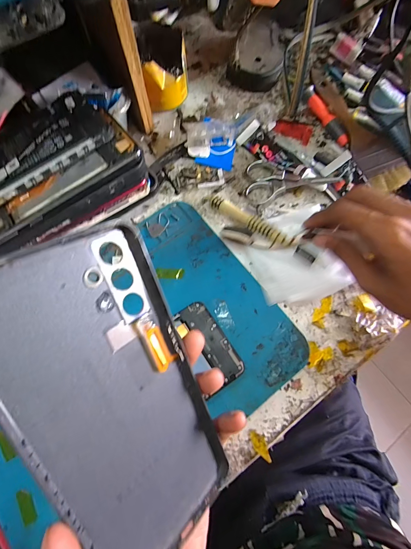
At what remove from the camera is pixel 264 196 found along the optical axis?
286mm

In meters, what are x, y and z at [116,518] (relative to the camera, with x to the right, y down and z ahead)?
(-0.040, 0.108, 0.125)

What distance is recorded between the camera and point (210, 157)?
0.978ft

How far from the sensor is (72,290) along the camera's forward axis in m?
0.113

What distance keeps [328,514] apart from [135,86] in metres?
0.528

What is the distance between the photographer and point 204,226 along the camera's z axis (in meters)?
0.275

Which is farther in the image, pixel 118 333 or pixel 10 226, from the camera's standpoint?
pixel 10 226

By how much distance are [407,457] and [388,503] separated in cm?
97.5

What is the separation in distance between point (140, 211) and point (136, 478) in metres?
0.223

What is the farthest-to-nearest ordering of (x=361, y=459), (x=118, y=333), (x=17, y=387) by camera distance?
(x=361, y=459) > (x=118, y=333) > (x=17, y=387)

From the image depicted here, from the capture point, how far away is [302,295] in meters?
0.245

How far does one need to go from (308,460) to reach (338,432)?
72 millimetres

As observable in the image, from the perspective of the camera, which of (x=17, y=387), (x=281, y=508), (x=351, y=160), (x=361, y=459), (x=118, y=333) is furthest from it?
(x=361, y=459)

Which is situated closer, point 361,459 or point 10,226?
point 10,226

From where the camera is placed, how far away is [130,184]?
0.762 feet

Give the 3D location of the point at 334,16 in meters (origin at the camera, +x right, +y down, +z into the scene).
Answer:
(0.174, -0.347, 0.362)

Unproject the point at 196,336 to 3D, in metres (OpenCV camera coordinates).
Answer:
(-0.005, 0.034, 0.149)

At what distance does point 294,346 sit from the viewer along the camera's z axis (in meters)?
0.238

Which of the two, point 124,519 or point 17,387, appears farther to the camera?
point 124,519

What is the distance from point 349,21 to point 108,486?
0.537 metres

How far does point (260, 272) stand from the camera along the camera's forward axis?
0.251 metres

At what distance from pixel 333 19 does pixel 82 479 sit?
544 mm

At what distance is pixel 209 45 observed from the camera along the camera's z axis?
352mm
